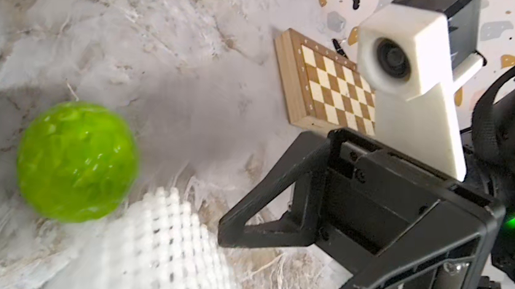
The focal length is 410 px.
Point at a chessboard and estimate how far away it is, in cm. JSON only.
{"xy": [326, 89], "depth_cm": 55.9}
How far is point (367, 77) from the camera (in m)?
0.190
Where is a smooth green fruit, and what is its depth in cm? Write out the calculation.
Pixel: (77, 153)
Opposite edges: (78, 102), (78, 221)
Size in pixels = 221 - 102 = 119 px
True size ~ 6.8 cm
Depth = focal length * true size / size in pixels = 410 * 6.8 / 119 = 23.4 cm
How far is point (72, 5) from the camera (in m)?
0.345
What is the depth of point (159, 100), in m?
0.381
